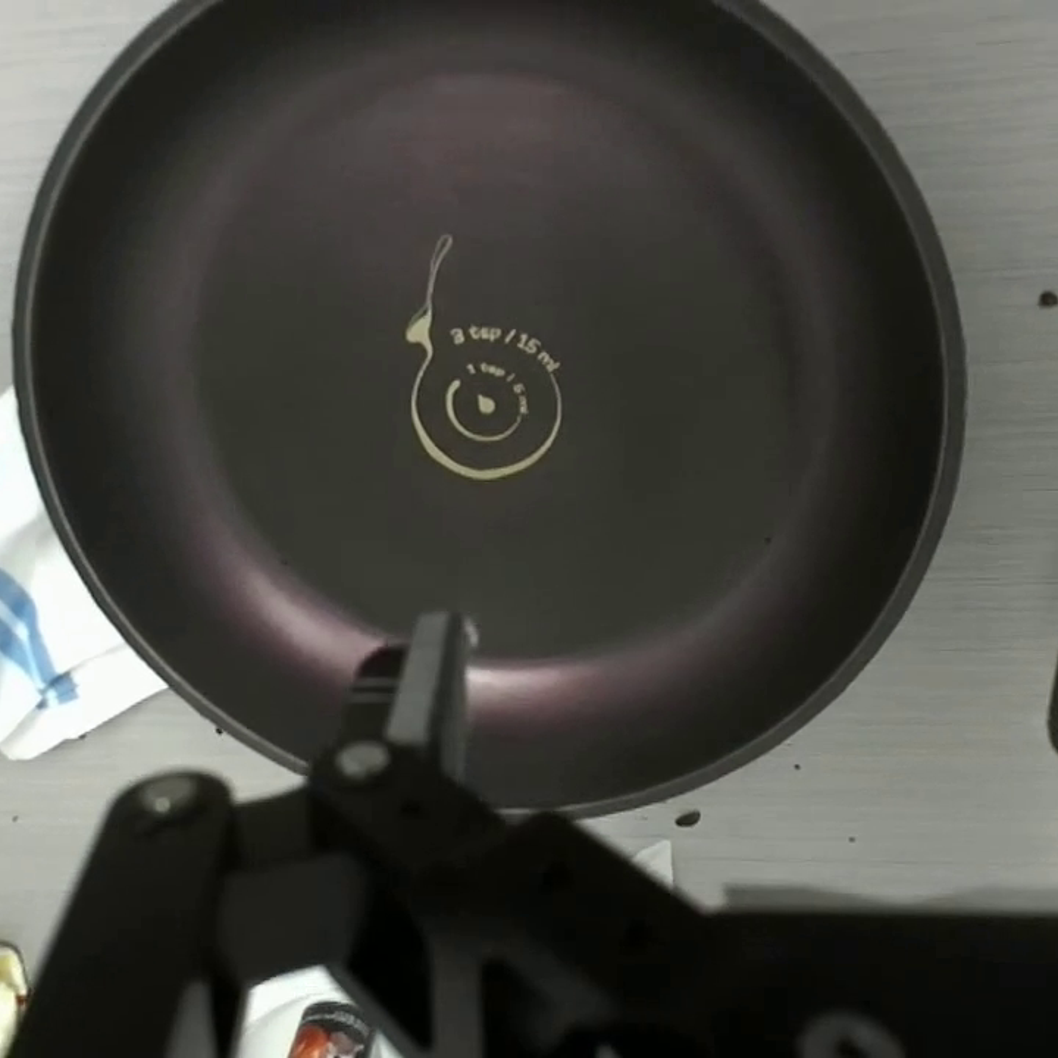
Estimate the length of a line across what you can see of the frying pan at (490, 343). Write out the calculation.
True size: about 31.5 cm
Edges: (21, 406), (960, 406)
Size in pixels = 960 - 21 = 939 px
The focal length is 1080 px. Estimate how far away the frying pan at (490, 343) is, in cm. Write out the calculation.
Distance = focal length * true size / size in pixels = 1080 * 31.5 / 939 = 36.2 cm
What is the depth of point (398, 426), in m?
0.41
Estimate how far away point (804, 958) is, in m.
0.08
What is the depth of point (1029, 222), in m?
0.36
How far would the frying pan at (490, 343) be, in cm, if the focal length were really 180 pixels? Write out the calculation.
Distance = focal length * true size / size in pixels = 180 * 31.5 / 939 = 6.0 cm
